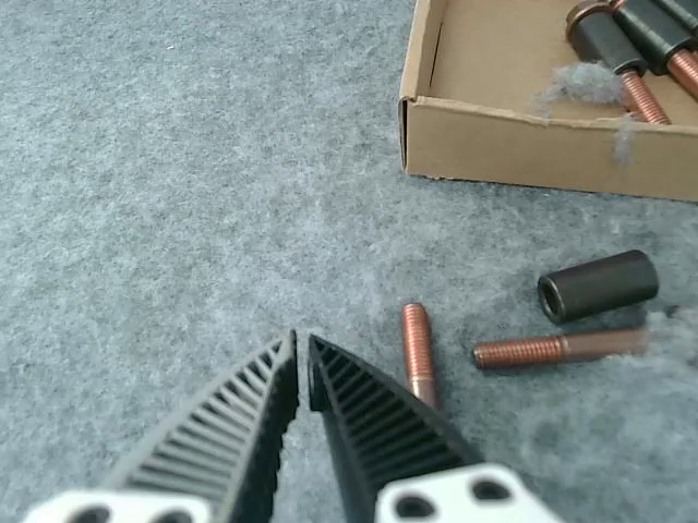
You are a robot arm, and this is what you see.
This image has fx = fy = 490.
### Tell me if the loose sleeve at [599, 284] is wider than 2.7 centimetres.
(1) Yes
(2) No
(2) No

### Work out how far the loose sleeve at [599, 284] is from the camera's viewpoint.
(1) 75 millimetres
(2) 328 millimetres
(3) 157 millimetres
(3) 157 millimetres

